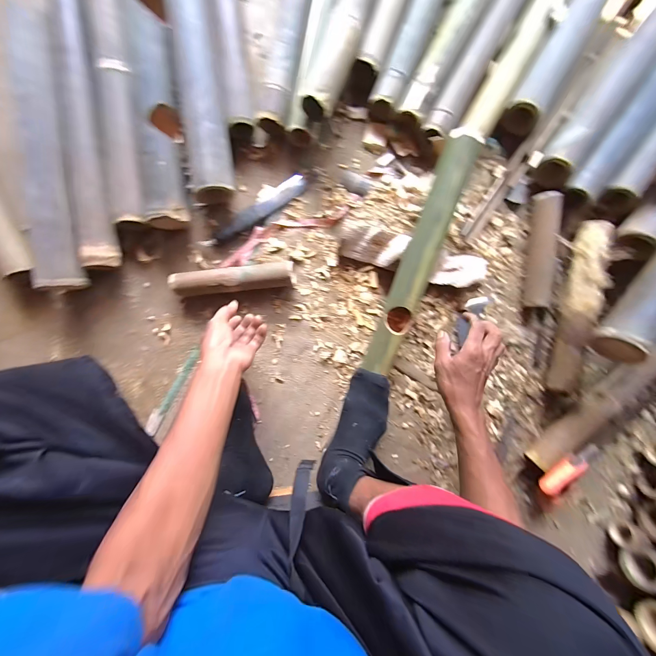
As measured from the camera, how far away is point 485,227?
0.614m

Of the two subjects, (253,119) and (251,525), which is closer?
(251,525)

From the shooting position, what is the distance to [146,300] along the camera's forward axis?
57.6 cm

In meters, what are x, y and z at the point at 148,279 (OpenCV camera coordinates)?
(-0.363, -0.097, 0.572)

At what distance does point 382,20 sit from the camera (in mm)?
527

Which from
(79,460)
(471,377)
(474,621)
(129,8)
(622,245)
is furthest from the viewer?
(622,245)

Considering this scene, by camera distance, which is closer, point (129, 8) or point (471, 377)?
point (471, 377)

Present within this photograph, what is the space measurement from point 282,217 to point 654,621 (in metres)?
1.034

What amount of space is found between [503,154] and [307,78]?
41.9 centimetres

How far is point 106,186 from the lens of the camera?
51.5 centimetres

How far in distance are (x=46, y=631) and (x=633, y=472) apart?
952 millimetres

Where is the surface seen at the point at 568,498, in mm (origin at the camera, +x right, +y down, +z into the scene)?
(528, 373, 620)

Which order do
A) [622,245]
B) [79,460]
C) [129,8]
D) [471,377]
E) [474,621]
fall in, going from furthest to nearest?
[622,245], [129,8], [471,377], [79,460], [474,621]

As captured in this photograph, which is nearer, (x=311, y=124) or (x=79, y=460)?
(x=79, y=460)

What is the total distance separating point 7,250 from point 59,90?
0.297 meters

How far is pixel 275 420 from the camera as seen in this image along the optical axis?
0.603 metres

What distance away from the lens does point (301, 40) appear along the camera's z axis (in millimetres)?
525

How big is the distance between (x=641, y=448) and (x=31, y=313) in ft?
4.222

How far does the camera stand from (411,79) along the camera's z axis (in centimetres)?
54.8

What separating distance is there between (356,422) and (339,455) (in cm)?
6.3

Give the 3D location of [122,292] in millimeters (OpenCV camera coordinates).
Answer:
(-414, -71, 568)

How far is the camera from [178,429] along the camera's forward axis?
34.5cm

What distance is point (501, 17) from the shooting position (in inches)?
21.81
